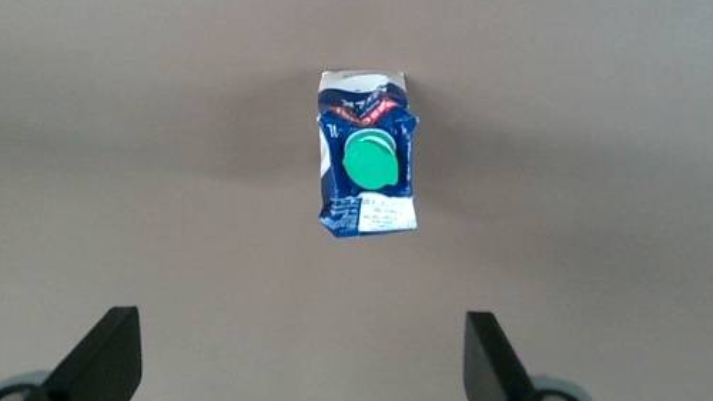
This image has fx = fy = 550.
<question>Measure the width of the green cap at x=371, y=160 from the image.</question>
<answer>Somewhere near 3 cm.</answer>
